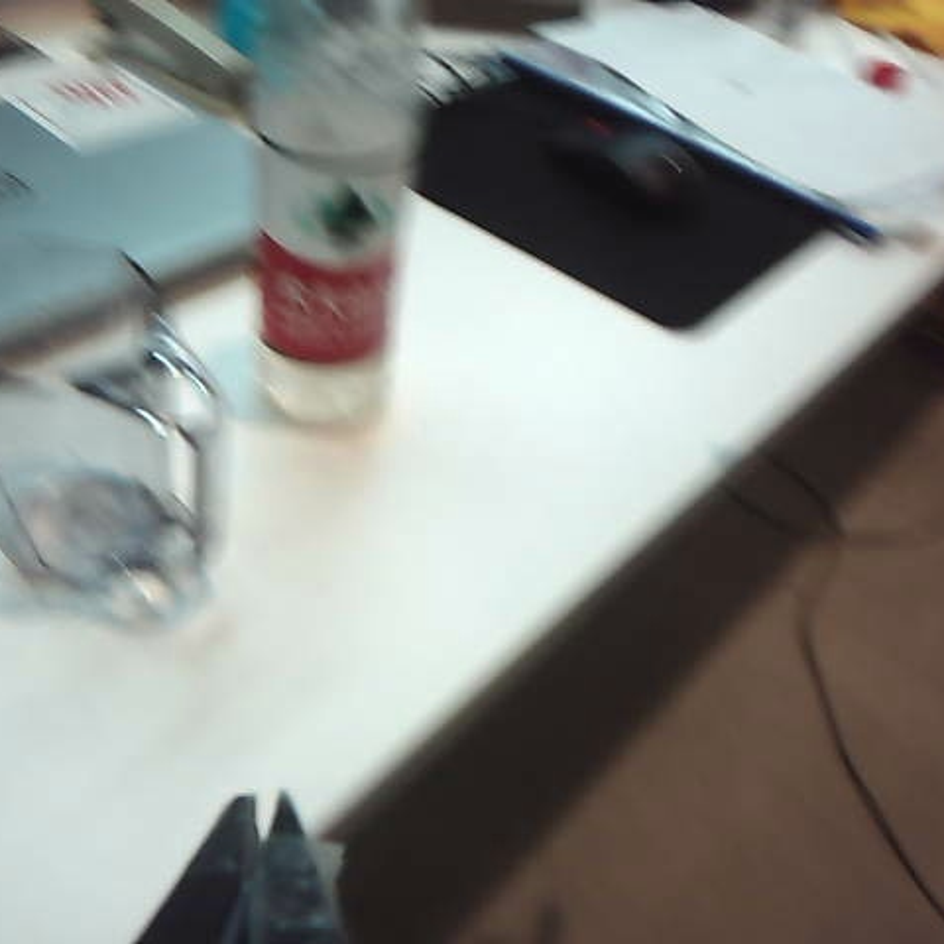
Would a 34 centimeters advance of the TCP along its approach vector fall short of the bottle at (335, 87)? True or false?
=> False.
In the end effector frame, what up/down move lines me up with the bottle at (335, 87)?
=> Up: 4.7 centimeters.
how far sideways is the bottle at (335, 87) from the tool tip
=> Right: 0.2 centimeters.
